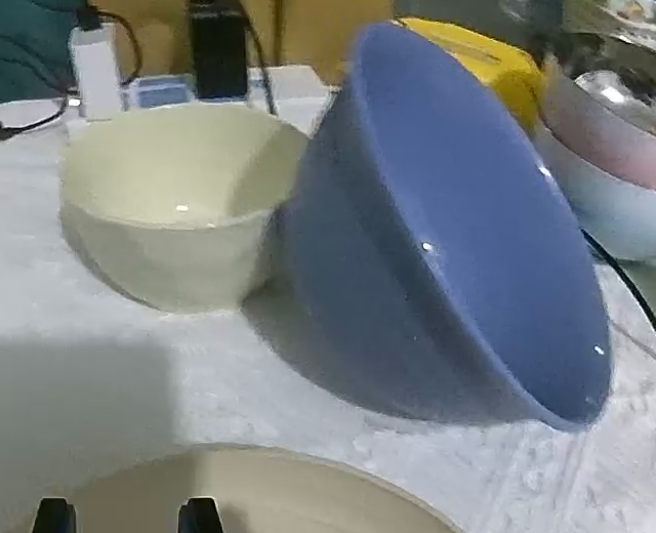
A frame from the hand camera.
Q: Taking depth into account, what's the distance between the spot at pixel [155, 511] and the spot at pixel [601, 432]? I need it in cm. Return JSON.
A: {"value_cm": 19.7}
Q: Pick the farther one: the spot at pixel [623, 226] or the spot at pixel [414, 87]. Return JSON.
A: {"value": "spot at pixel [623, 226]"}
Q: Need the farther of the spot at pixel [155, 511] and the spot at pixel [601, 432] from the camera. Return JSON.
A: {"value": "spot at pixel [601, 432]"}
